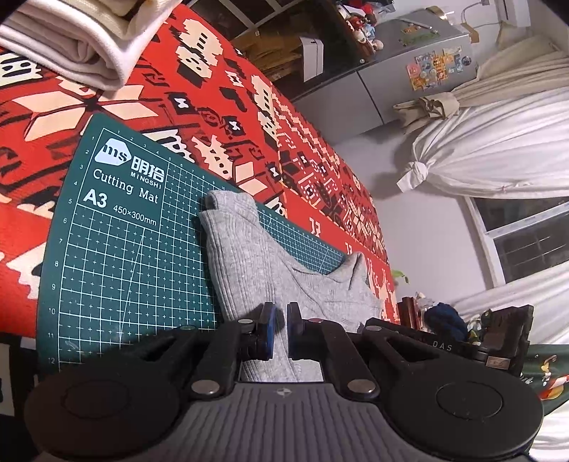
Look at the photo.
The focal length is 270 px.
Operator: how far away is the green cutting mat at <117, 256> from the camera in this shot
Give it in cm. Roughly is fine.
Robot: approx. 11 cm
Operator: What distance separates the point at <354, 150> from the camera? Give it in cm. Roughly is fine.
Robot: approx. 191 cm
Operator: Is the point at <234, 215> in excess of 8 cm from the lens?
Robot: yes
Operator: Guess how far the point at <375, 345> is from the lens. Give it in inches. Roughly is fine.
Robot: approx. 3 in
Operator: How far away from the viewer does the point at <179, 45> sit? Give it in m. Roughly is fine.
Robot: approx. 0.20 m
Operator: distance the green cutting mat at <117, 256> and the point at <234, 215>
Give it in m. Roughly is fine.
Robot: approx. 0.08 m
